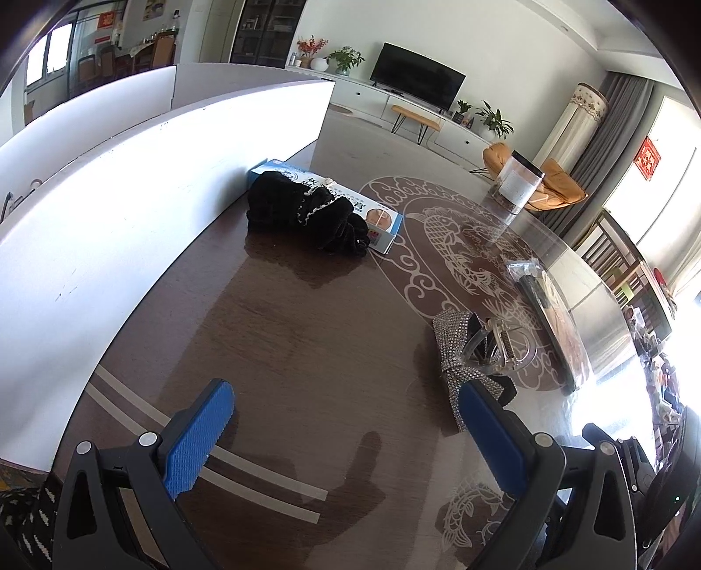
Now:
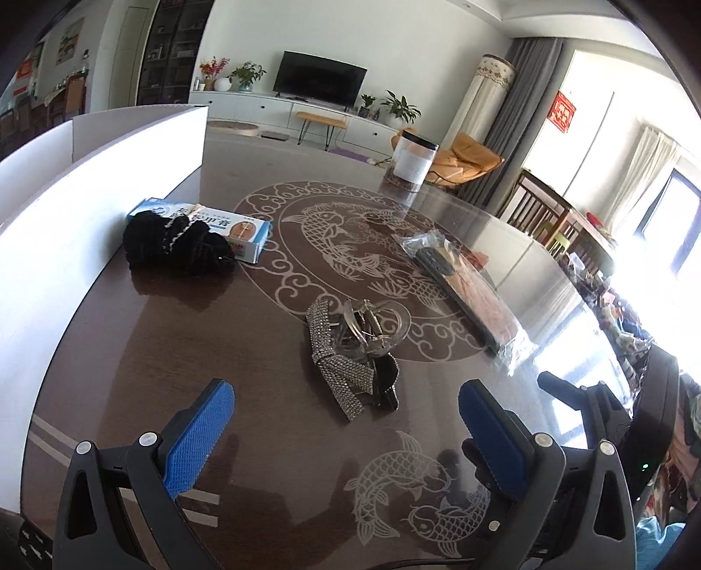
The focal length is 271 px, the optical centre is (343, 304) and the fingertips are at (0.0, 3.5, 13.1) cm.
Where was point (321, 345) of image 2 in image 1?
[454, 354]
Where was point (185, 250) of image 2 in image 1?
[325, 224]
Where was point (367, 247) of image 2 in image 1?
[480, 262]
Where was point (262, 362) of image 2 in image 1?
[390, 359]
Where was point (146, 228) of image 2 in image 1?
[278, 190]
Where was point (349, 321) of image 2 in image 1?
[497, 339]
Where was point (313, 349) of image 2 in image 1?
[443, 356]
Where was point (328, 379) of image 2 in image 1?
[451, 389]
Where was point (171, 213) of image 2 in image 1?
[301, 180]
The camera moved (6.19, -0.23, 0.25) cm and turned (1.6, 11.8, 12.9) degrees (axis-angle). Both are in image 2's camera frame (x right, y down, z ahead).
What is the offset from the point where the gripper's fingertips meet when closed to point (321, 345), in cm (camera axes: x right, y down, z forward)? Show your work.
Match in image 1: (454, 354)
Lens distortion: too large to triangulate
Estimated depth ≈ 19.2 cm
Right of the camera = (x - centre x) · depth / focal length = (321 - 343) · 19.2 / 271 = -1.6 cm
Down from the camera = (y - centre y) · depth / focal length = (345 - 304) · 19.2 / 271 = 2.9 cm
From the fingertips = (right, down, depth) - fingertips = (-1.6, 2.9, 19.2) - (0.0, 3.5, 13.1) = (-1.6, -0.6, 6.1) cm
Between the fingers? no
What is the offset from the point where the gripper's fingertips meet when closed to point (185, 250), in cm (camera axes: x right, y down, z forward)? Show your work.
Match in image 1: (325, 224)
Lens distortion: too large to triangulate
Estimated depth ≈ 19.0 cm
Right of the camera ≈ -12.7 cm
Down from the camera ≈ -4.4 cm
From the fingertips = (right, down, depth) - fingertips = (-12.7, -4.4, 19.0) - (0.0, 3.5, 13.1) = (-12.7, -7.9, 5.9) cm
Between the fingers? no
